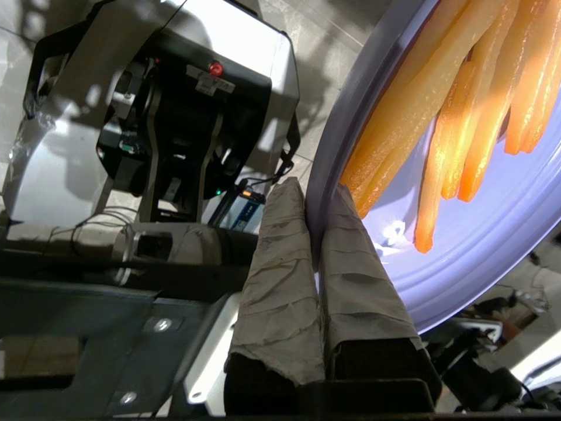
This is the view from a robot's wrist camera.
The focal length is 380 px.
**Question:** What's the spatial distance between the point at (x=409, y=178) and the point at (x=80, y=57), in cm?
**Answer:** 71.9 cm

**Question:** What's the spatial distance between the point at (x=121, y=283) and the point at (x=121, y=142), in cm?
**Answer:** 67.1 cm

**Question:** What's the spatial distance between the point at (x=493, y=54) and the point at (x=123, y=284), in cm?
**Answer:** 26.1 cm

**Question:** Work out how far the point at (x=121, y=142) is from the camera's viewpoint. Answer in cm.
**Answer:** 86.3 cm

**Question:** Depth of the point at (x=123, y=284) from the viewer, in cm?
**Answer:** 27.7 cm

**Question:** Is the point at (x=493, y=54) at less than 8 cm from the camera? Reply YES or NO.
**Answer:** NO

